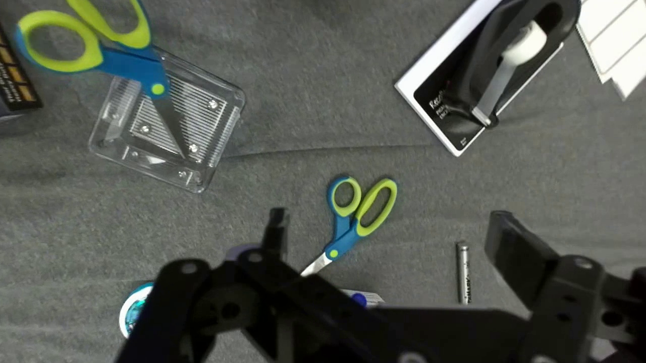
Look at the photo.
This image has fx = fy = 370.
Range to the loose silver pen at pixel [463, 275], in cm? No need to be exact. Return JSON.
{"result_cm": 52}
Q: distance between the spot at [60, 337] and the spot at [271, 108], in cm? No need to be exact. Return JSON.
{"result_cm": 34}
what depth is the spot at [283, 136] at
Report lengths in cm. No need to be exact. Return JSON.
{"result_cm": 42}
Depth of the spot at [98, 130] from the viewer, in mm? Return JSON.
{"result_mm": 369}
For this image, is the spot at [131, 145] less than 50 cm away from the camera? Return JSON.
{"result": true}
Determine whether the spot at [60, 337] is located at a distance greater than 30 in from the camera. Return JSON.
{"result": false}
